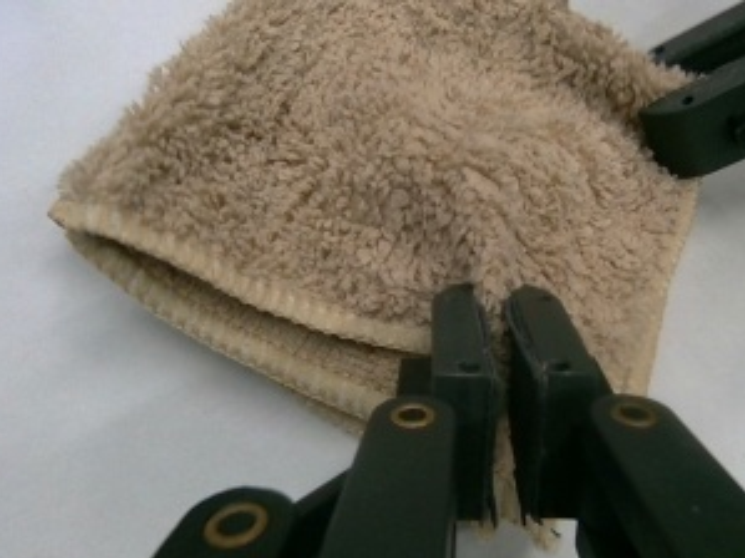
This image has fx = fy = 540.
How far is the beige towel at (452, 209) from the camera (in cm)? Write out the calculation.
Physical size ≈ 13.1 cm
Edge pixels: (53, 209), (691, 209)
Size in the image = 691 − 53 = 638 px
Depth = focal length × physical size ÷ size in the image = 540 × 13.1 ÷ 638 = 11.1 cm
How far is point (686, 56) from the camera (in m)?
0.153
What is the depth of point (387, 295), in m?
0.100
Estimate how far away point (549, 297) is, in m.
0.093
